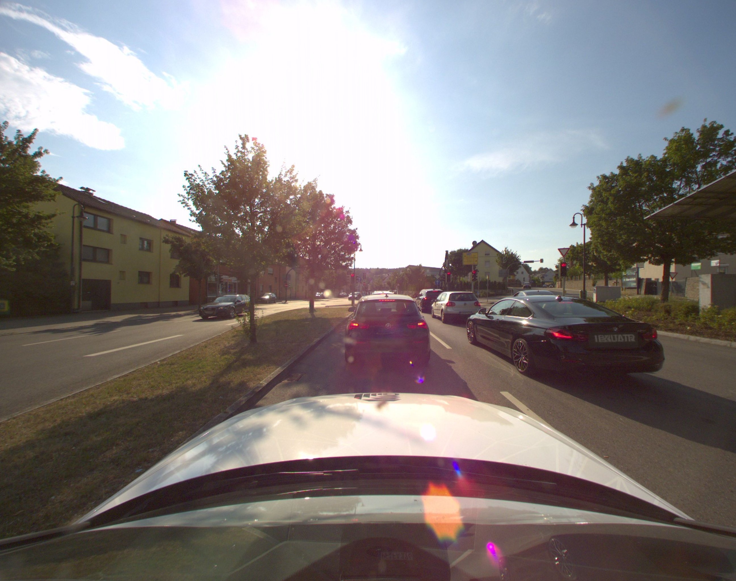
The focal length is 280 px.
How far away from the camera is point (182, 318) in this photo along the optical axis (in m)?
17.2

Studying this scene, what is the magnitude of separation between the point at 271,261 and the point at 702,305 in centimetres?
1447

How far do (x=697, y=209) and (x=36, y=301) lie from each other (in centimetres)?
3188

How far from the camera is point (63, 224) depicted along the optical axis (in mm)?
17669

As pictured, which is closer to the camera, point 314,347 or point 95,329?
point 314,347

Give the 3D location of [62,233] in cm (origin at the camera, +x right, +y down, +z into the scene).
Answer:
(-1985, -352, 1761)

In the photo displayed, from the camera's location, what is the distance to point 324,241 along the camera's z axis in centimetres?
1601

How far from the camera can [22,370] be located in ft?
18.1

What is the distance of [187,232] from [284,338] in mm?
31902

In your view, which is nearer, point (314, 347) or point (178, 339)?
point (314, 347)

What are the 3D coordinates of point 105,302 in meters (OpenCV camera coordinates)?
(-19.25, 0.95, 19.81)

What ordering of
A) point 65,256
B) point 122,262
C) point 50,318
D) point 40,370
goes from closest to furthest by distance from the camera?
point 40,370, point 50,318, point 65,256, point 122,262

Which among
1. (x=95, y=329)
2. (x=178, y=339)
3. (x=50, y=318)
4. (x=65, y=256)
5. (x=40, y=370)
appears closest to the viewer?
(x=40, y=370)

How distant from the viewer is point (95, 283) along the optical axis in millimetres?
19252

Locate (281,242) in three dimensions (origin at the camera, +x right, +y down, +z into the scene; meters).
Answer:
(-2.58, -1.27, 7.71)

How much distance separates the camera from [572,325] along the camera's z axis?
417 centimetres

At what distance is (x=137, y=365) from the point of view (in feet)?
18.9

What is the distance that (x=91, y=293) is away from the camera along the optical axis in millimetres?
18954

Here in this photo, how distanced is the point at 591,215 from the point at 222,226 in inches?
641

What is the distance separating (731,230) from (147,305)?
3727cm

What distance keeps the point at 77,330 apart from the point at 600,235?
24.6 m

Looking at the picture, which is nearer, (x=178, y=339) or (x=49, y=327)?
(x=178, y=339)

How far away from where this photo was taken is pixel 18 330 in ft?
38.4
